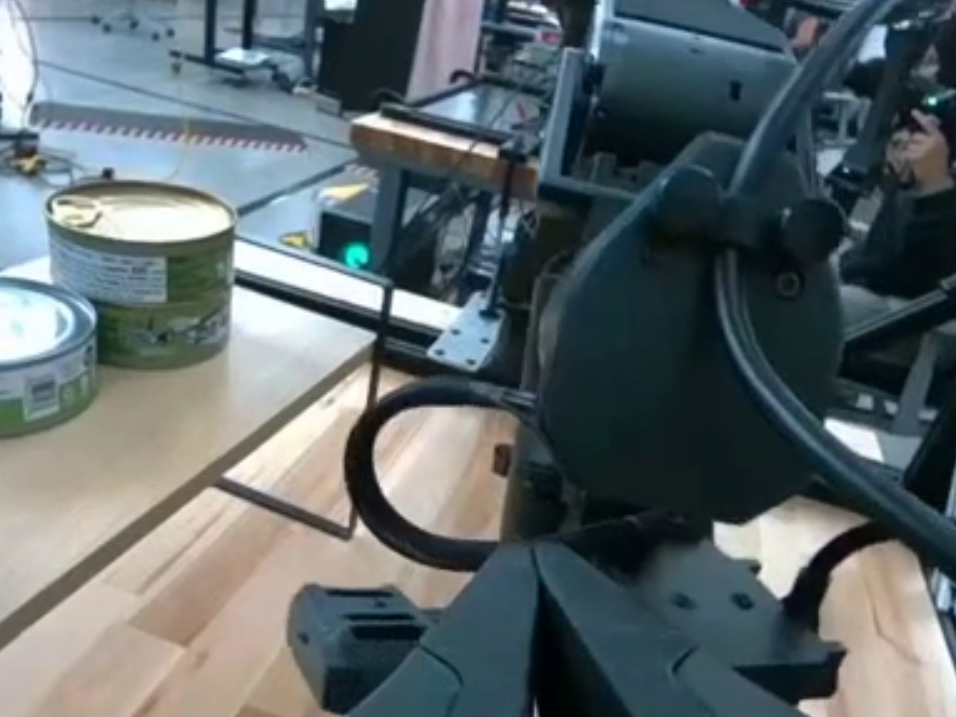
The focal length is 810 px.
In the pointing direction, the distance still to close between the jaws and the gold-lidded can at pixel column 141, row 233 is 0.278 m.
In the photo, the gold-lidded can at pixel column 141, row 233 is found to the left of the gripper.
